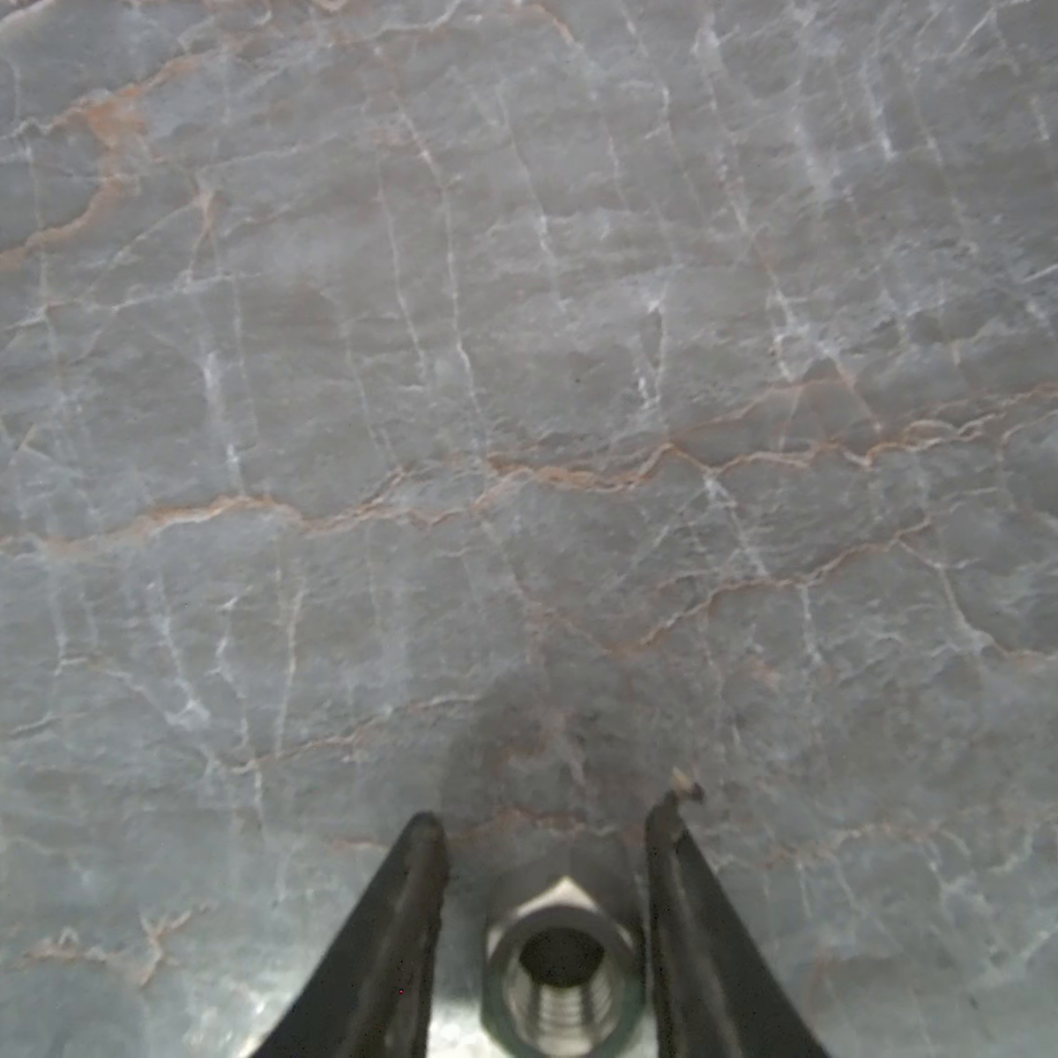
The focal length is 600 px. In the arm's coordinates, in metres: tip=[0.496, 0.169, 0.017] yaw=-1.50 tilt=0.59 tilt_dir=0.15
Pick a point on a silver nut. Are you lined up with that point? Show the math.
Silver nut: at (562, 972)
Going straight down, the gripper lands at: (535, 851)
Gap right in the picture ≈ 0.005 m
Gap up in the picture ≈ -0.017 m
Picture right, in the arm's axes = (cos(yaw), sin(yaw)) = (cos(-1.50), sin(-1.50)) = (0.071, -0.997)
Picture up, in the arm's axes = (-sin(yaw), cos(yaw)) = (0.997, 0.071)
Move = gap right × picture right + gap up × picture up = 0.005 × (0.071, -0.997) + (-0.017) × (0.997, 0.071) = (-0.017, -0.006) m
New position = tip + move = (0.496, 0.169) + (-0.017, -0.006) = (0.479, 0.163) m
Length of the move = √((-0.017)² + (-0.006)²) = 0.018 m
Lined up (within 0.02 m)? 0.018 < 0.02, so yes
